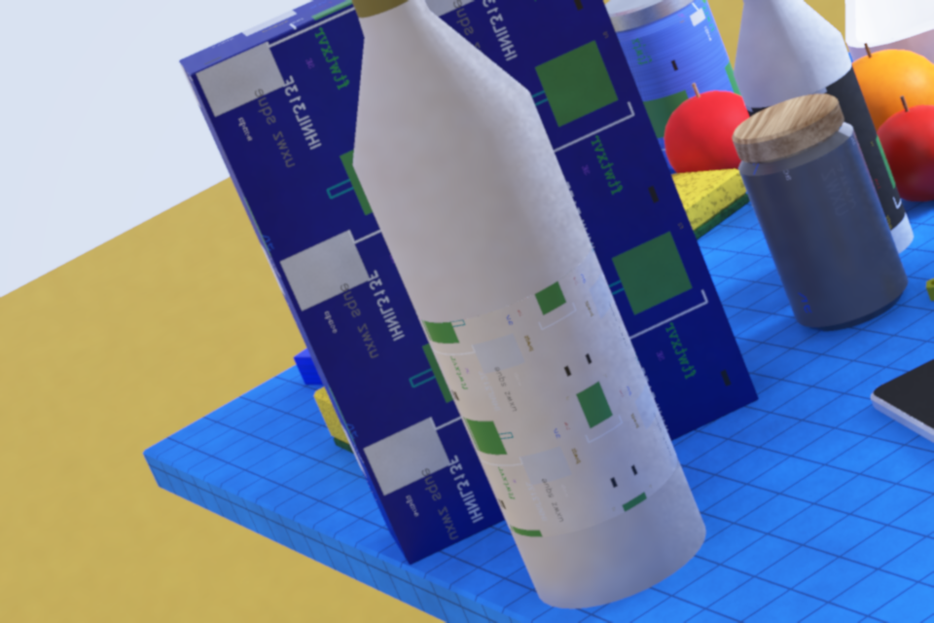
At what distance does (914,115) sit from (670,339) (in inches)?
10.98

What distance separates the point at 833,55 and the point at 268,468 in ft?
1.407

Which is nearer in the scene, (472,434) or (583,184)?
(472,434)

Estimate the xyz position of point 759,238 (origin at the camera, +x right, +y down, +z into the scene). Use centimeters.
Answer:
(18.6, -4.7, 157.6)

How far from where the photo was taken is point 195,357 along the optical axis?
4.778 metres

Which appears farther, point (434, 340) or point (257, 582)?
point (257, 582)

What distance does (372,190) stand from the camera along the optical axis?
112.8 centimetres

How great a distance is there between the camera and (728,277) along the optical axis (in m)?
1.529

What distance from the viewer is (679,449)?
4.294ft

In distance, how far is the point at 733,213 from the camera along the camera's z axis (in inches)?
64.60

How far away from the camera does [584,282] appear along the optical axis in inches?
44.87

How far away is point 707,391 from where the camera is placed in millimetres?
1321

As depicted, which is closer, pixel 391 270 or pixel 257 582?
pixel 391 270

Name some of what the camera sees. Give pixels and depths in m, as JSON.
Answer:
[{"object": "jar", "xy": [819, 213], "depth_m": 1.346}]

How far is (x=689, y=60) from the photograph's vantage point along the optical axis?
1739mm

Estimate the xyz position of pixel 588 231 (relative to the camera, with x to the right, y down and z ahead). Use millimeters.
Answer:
(63, -42, 1286)

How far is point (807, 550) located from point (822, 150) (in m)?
0.282

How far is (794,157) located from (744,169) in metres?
0.034
